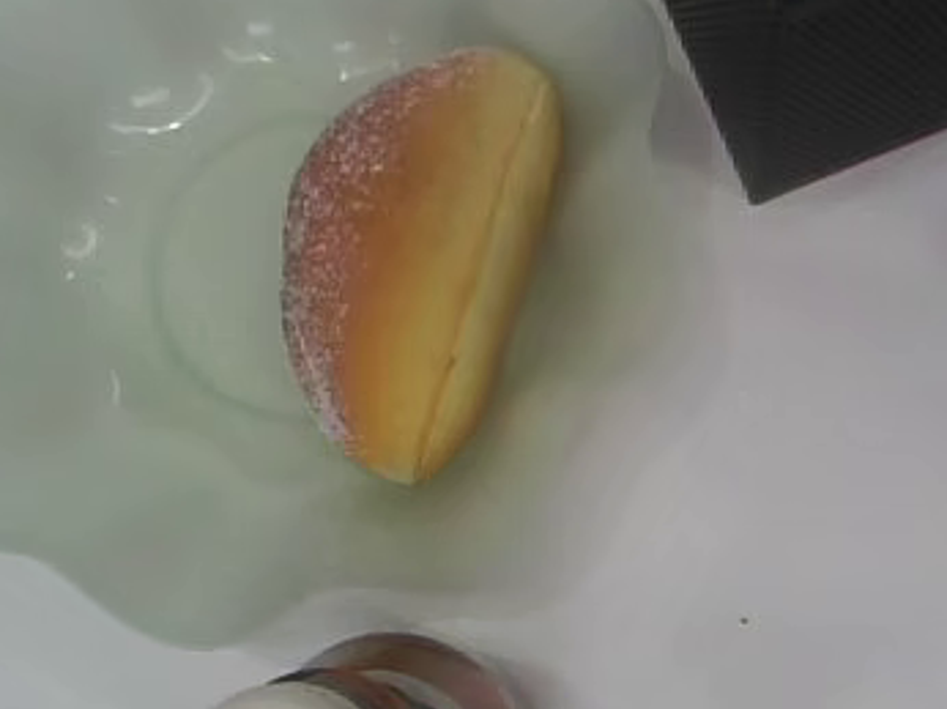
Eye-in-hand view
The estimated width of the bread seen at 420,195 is 2.5 in.
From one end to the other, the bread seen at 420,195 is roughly 4.2 in.
